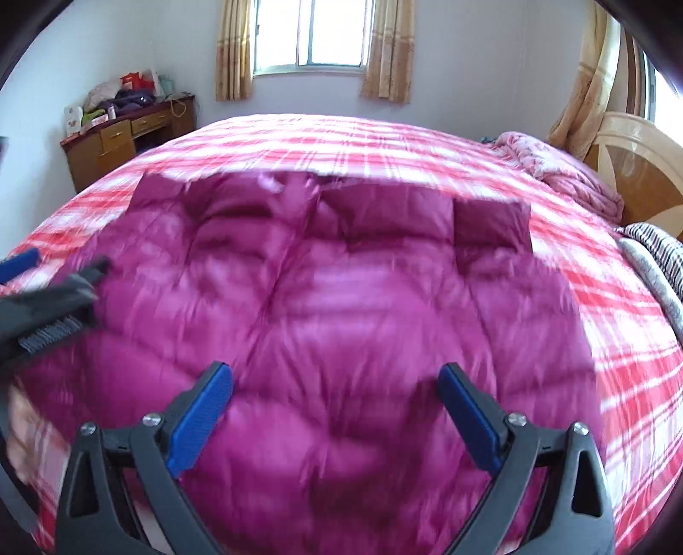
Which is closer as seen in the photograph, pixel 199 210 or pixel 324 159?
pixel 199 210

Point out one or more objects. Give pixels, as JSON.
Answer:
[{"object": "crumpled pink quilt", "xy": [563, 170]}, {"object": "darker folded band", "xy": [384, 213]}]

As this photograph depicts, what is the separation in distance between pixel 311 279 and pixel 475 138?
2.221 m

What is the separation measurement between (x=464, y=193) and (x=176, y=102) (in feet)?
7.856

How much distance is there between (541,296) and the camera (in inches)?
6.42

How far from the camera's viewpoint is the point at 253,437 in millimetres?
100

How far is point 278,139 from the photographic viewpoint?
59.3 cm

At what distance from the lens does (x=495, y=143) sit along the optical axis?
3.159 ft

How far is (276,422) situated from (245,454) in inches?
0.85

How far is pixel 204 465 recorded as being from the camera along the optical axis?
3.41 inches

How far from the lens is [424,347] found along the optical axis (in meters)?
0.135

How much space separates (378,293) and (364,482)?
0.364ft

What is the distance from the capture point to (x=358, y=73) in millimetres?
1503

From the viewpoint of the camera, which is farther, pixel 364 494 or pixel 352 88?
pixel 352 88

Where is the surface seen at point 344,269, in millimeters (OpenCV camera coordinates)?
(8, -15, 183)

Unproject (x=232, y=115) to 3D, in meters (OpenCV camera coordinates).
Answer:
(-0.895, -1.575, 1.830)

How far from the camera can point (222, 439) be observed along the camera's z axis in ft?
0.317

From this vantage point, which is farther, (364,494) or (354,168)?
(354,168)
